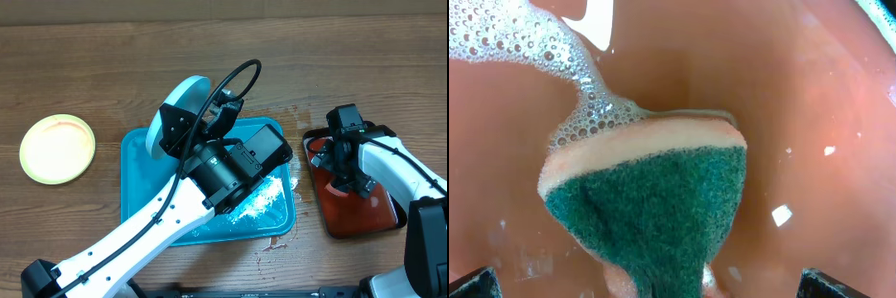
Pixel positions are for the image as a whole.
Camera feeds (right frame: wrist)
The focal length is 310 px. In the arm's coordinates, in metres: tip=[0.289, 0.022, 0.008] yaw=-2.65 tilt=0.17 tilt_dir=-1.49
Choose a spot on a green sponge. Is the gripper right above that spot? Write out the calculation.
Green sponge: pixel (649, 193)
Going straight down, the gripper lands at: (645, 285)
Gap right in the image ≈ 0.000 m
Gap up in the image ≈ 0.034 m
Image right, in the arm's axes = (cos(yaw), sin(yaw)) = (cos(-2.65), sin(-2.65)) = (-0.882, -0.472)
Image up, in the arm's axes = (-sin(yaw), cos(yaw)) = (0.472, -0.882)
Move = gap right * image right + gap up * image up = 0.000 * (-0.882, -0.472) + 0.034 * (0.472, -0.882) = (0.016, -0.030) m
Target = tip + move = (0.289, 0.022) + (0.016, -0.030) = (0.305, -0.008) m
Length of the move = sqrt(0.016^2 + (-0.030)^2) = 0.034 m
Lined up (within 0.02 m)? 0.034 >= 0.02, so no
